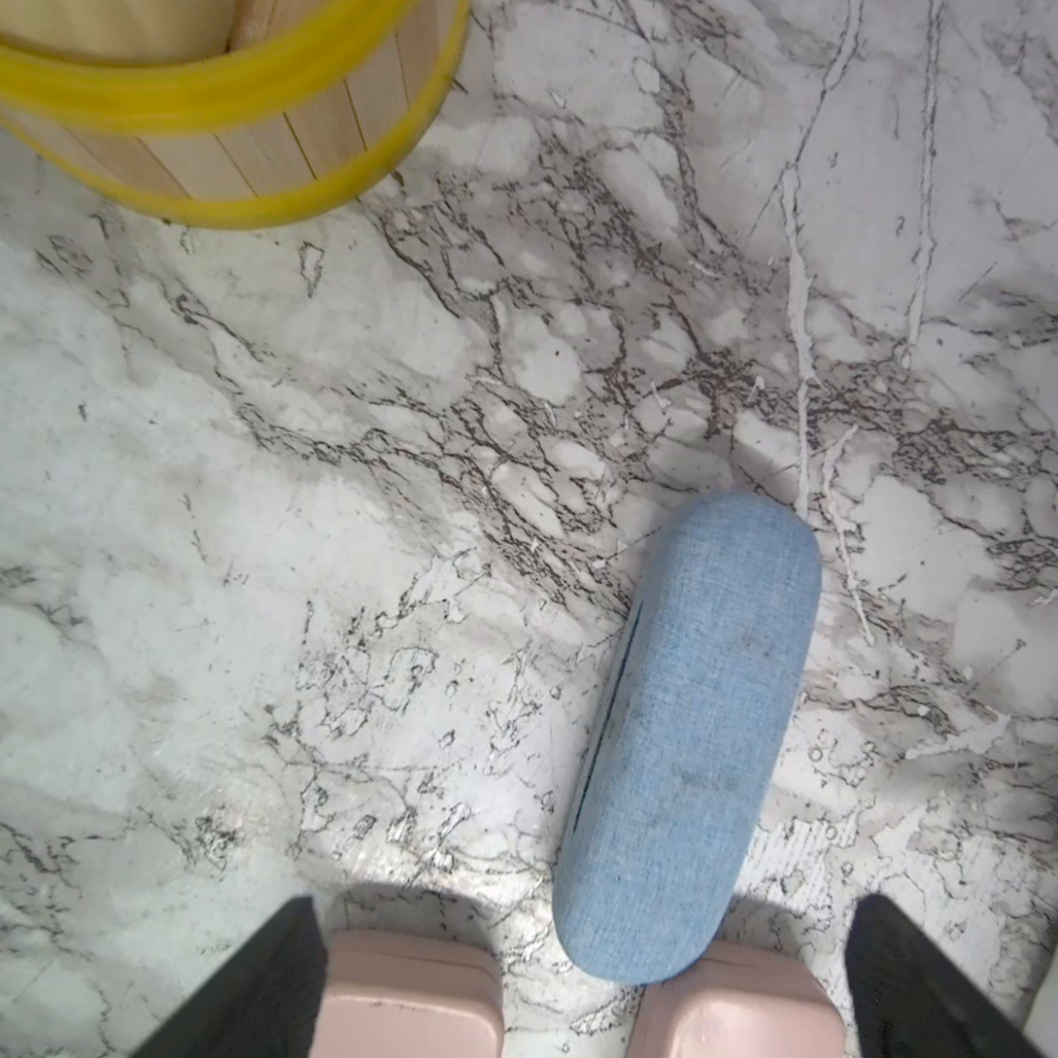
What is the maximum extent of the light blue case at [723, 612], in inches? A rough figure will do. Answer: Around 6 in, longest side.
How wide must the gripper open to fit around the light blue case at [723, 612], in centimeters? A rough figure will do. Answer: Somewhere near 6 cm.
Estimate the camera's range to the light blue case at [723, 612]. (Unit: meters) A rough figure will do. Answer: The camera is 0.20 m from the light blue case at [723, 612].
